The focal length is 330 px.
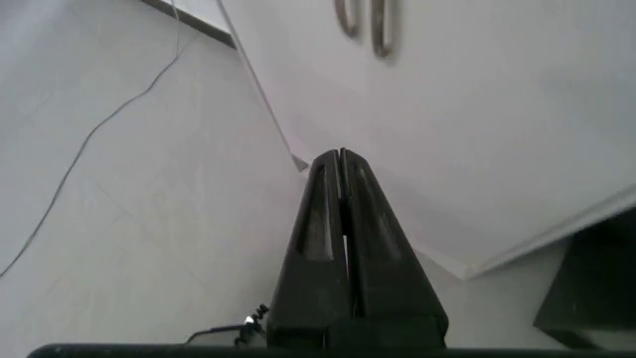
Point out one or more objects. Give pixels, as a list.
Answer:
- handles (379, 30)

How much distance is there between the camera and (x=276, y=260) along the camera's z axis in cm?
93.4

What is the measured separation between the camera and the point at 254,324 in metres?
0.865
